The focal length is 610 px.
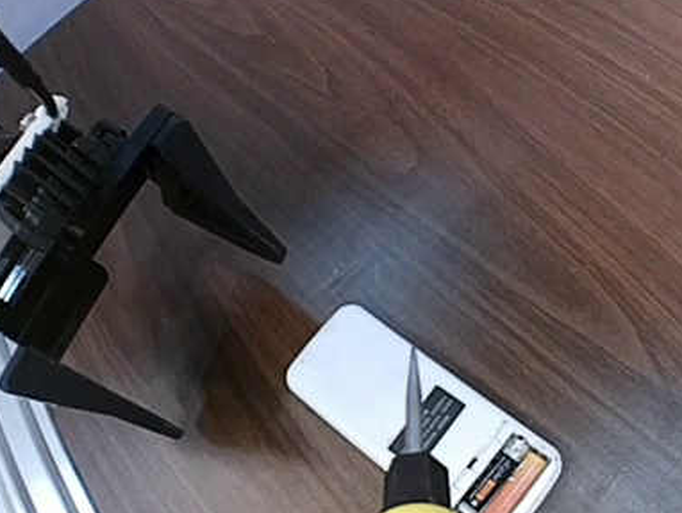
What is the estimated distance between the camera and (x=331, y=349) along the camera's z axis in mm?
292

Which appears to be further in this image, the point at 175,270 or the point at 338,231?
the point at 175,270

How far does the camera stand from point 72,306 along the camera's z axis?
26.6cm

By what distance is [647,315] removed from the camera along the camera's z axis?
270 mm

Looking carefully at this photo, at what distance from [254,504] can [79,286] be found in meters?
0.136

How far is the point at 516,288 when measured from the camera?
0.973ft

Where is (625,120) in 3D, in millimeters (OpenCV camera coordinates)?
(165, -81, 322)

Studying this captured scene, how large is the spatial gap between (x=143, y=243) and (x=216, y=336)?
93 millimetres

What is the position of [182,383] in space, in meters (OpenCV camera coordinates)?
(-0.089, 0.070, 0.329)

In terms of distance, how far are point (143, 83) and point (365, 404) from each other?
33.0 cm

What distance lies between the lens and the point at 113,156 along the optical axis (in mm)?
245

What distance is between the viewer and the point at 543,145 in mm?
330

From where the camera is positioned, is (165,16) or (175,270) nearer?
(175,270)

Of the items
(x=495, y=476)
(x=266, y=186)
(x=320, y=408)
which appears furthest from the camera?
(x=266, y=186)

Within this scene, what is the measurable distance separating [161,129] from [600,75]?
0.260m

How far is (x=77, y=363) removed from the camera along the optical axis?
357mm

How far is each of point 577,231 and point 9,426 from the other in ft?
1.216

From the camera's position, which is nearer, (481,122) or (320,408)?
(320,408)

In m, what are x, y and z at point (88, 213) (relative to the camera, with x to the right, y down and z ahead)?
(-0.105, -0.018, 0.237)

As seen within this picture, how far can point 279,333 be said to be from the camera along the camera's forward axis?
0.324 m

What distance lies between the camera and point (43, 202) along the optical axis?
163mm

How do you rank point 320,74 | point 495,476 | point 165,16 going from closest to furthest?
point 495,476 → point 320,74 → point 165,16

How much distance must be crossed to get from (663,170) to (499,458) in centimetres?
18.3
